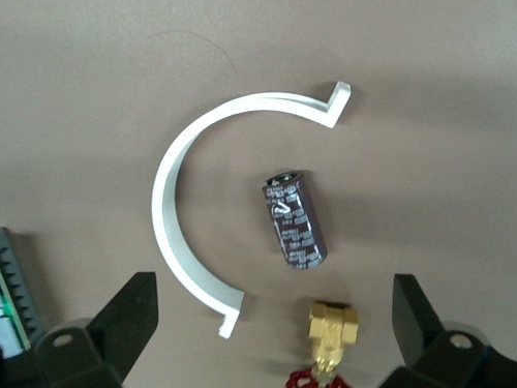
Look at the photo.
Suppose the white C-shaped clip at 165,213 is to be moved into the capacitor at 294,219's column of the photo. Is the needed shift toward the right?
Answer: yes
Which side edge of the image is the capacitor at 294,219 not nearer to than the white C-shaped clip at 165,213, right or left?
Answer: left
